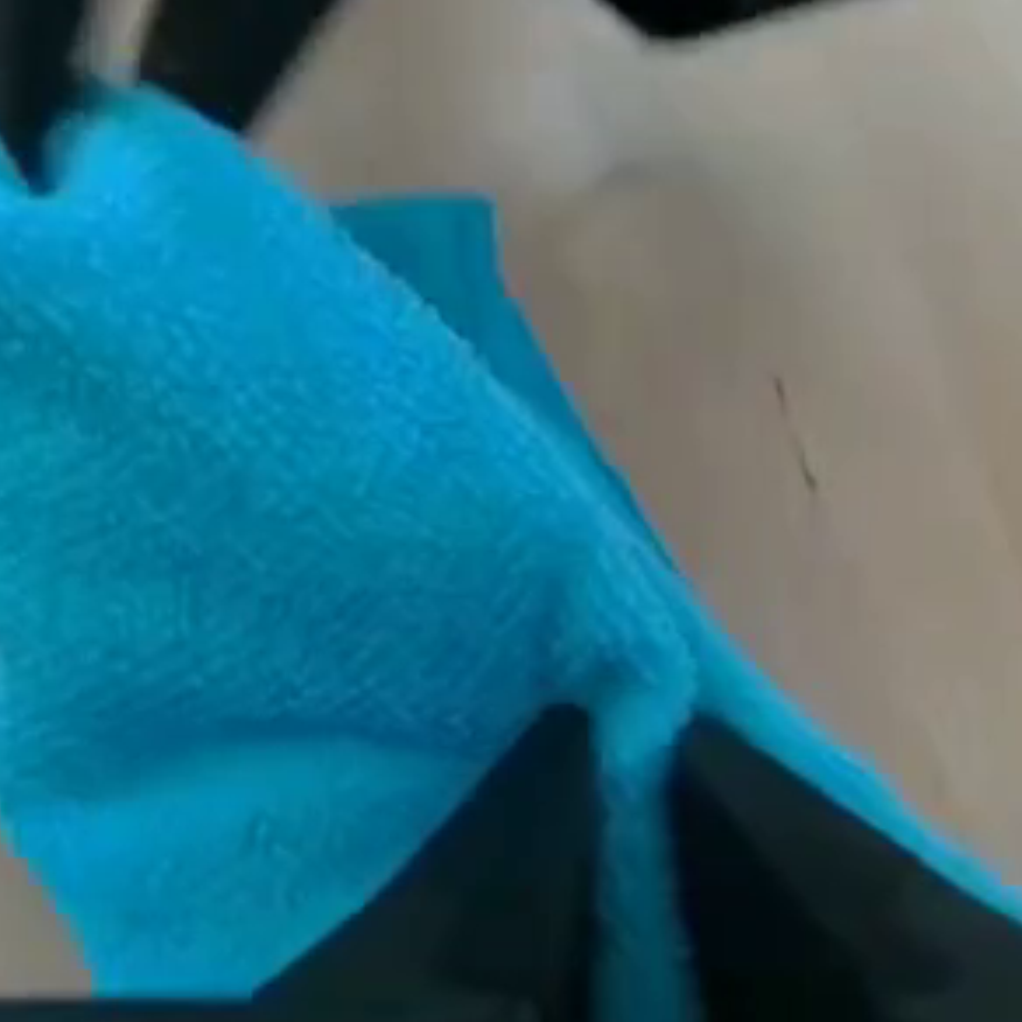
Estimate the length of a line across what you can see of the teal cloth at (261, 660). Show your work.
Physical size ~ 8.7 cm
Opposite edges: (17, 852), (571, 418)
Size in the image = sqrt((571 - 17)**2 + (852 - 418)**2) = 704 px
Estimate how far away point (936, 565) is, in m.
0.148
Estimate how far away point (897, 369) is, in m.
0.167
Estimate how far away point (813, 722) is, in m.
0.135
